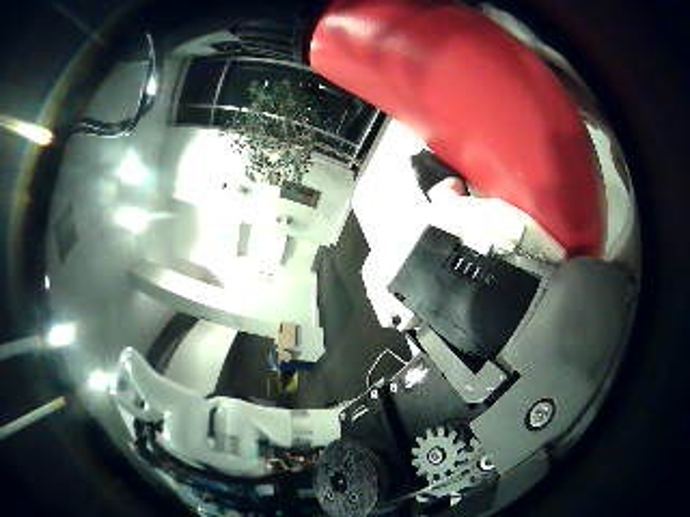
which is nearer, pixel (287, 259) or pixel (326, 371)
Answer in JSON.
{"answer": "pixel (326, 371)"}

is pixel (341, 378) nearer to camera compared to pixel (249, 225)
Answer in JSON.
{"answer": true}

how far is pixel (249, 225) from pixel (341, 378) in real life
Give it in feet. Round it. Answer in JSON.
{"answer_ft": 11}

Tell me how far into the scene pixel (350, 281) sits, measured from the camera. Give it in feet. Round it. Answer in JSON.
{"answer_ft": 8}

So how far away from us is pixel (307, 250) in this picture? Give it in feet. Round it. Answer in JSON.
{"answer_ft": 13}

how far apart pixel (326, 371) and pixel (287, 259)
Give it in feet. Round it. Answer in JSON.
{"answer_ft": 9}

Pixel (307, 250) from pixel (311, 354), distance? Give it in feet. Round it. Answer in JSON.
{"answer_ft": 8}

